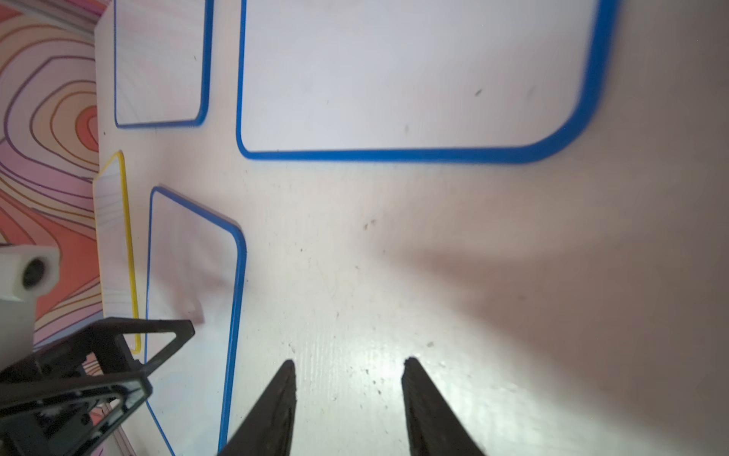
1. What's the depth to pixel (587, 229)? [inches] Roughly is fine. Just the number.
4
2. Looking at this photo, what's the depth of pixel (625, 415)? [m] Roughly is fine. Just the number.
0.09
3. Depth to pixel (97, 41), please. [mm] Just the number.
489
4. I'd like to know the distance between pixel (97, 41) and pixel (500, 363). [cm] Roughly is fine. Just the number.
78
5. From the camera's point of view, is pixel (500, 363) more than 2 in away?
Yes.
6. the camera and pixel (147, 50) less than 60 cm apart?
Yes.
